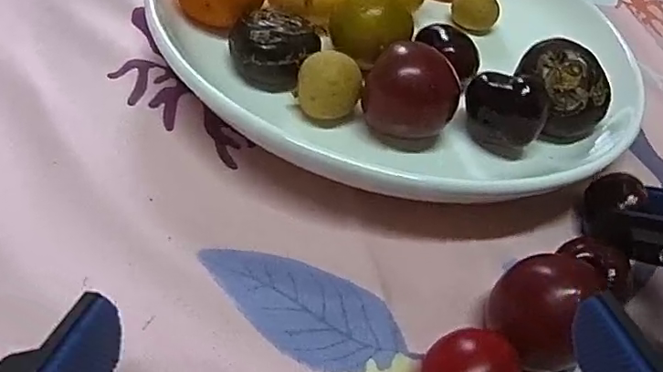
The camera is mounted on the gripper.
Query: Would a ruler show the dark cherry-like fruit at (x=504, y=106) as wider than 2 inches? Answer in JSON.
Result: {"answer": false}
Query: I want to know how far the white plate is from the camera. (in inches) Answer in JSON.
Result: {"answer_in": 13.0}
